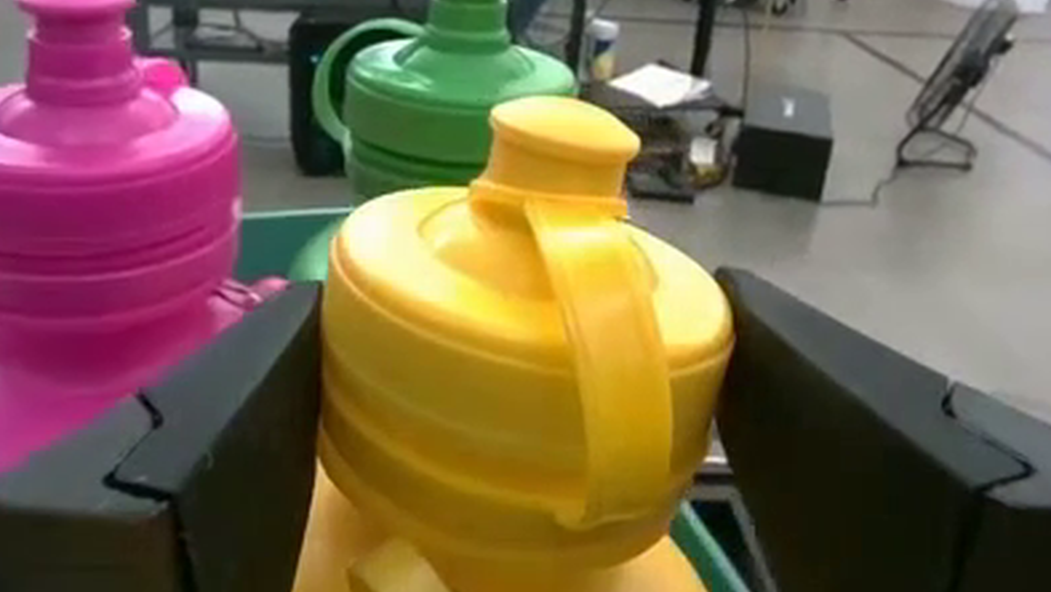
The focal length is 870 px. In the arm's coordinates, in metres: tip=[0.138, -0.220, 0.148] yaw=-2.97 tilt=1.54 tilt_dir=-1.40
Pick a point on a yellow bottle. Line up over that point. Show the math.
Yellow bottle: at (524, 374)
Where the gripper would land: (537, 326)
Error right in the image ≈ -0.003 m
Error up in the image ≈ -0.025 m
Image right, in the arm's axes = (cos(yaw), sin(yaw)) = (cos(-2.97), sin(-2.97)) = (-0.985, -0.171)
Image up, in the arm's axes = (-sin(yaw), cos(yaw)) = (0.171, -0.985)
Move = error right × image right + error up × image up = -0.003 × (-0.985, -0.171) + (-0.025) × (0.171, -0.985) = (-0.001, 0.025) m
Target = tip + move = (0.138, -0.220) + (-0.001, 0.025) = (0.137, -0.195) m
Distance to move = √((-0.001)² + 0.025²) = 0.025 m
Lined up already (within 0.02 m)? 0.025 ≥ 0.02, so no
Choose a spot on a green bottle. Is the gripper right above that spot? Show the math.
Green bottle: at (462, 65)
Where the gripper would land: (537, 326)
Error right in the image ≈ -0.008 m
Error up in the image ≈ 0.076 m
Image right, in the arm's axes = (cos(yaw), sin(yaw)) = (cos(-2.97), sin(-2.97)) = (-0.985, -0.171)
Image up, in the arm's axes = (-sin(yaw), cos(yaw)) = (0.171, -0.985)
Move = error right × image right + error up × image up = -0.008 × (-0.985, -0.171) + 0.076 × (0.171, -0.985) = (0.021, -0.073) m
Target = tip + move = (0.138, -0.220) + (0.021, -0.073) = (0.159, -0.293) m
Distance to move = √(0.021² + (-0.073)²) = 0.076 m
Lined up (within 0.02 m)? 0.076 ≥ 0.02, so no
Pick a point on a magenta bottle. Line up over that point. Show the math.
Magenta bottle: at (86, 276)
Where the gripper would land: (537, 326)
Error right in the image ≈ -0.066 m
Error up in the image ≈ 0.023 m
Image right, in the arm's axes = (cos(yaw), sin(yaw)) = (cos(-2.97), sin(-2.97)) = (-0.985, -0.171)
Image up, in the arm's axes = (-sin(yaw), cos(yaw)) = (0.171, -0.985)
Move = error right × image right + error up × image up = -0.066 × (-0.985, -0.171) + 0.023 × (0.171, -0.985) = (0.069, -0.011) m
Target = tip + move = (0.138, -0.220) + (0.069, -0.011) = (0.207, -0.231) m
Distance to move = √(0.069² + (-0.011)²) = 0.070 m
Lined up already (within 0.02 m)? 0.070 ≥ 0.02, so no
